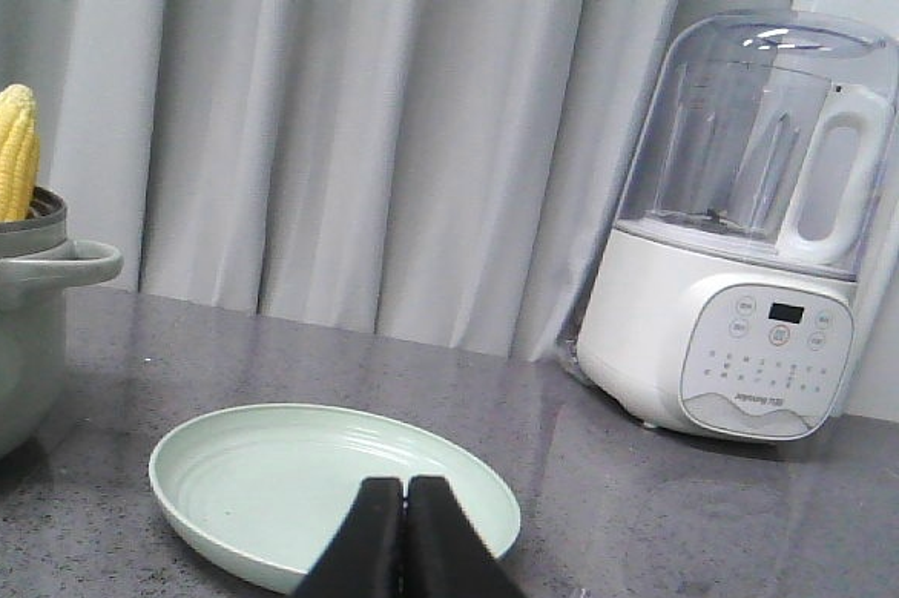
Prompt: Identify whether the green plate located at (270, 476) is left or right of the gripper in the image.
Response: I'm going with left.

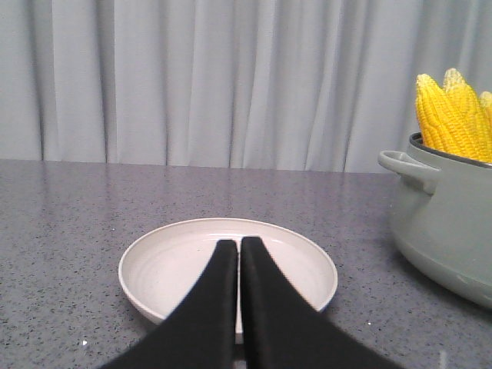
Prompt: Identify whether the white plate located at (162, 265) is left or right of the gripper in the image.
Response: I'm going with left.

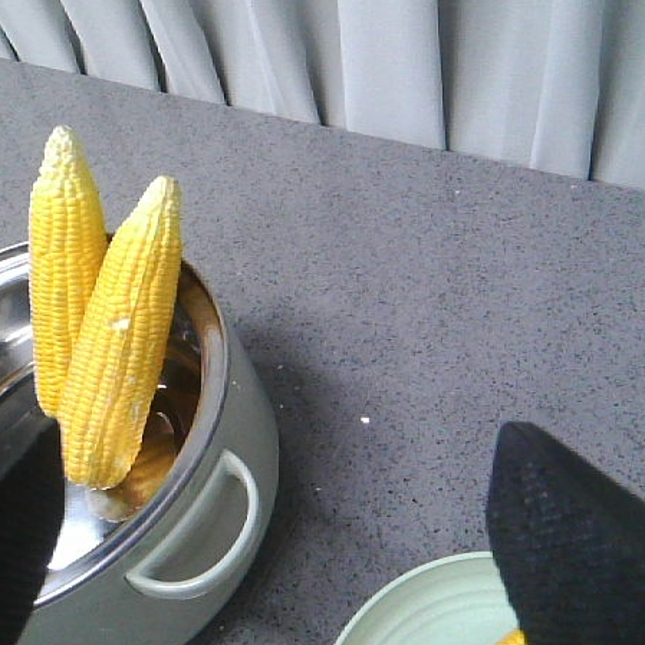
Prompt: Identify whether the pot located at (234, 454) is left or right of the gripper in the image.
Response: I'm going with left.

